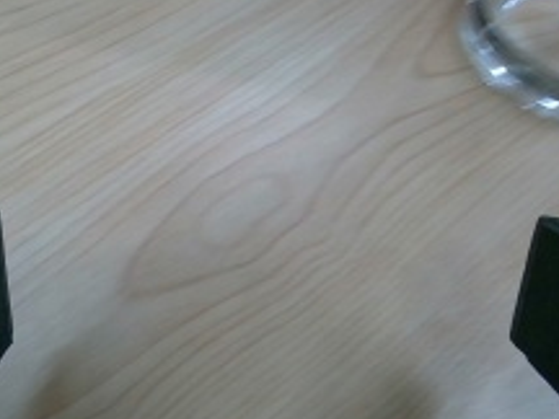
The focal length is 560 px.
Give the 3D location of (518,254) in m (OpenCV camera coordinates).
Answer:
(0.054, 0.011, 0.137)

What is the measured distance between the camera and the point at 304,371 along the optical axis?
115mm

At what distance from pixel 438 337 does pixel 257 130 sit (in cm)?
6.4

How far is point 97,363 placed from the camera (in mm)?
108

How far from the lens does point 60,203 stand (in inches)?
4.83

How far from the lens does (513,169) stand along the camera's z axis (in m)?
0.15

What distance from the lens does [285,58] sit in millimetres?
155

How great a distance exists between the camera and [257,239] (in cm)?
12.7

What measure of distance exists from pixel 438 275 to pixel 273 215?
39 millimetres

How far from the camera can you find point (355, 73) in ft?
0.51

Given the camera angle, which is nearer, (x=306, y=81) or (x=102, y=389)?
(x=102, y=389)

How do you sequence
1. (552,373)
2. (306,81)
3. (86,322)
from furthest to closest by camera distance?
(306,81) → (86,322) → (552,373)

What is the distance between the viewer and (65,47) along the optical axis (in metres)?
0.14

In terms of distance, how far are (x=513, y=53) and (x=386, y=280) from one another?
7.8 centimetres

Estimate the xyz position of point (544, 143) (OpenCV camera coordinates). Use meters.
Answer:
(0.068, -0.017, 0.155)

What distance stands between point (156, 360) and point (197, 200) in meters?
0.04

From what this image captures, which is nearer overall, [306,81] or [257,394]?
[257,394]

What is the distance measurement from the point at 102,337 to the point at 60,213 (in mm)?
31

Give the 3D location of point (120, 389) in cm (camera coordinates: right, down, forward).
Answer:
(-3.1, 3.5, 10.6)

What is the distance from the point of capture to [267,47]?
6.13 inches

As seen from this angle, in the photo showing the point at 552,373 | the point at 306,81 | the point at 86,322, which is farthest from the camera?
the point at 306,81

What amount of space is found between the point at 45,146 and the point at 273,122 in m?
0.06

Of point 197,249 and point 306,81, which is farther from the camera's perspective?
point 306,81
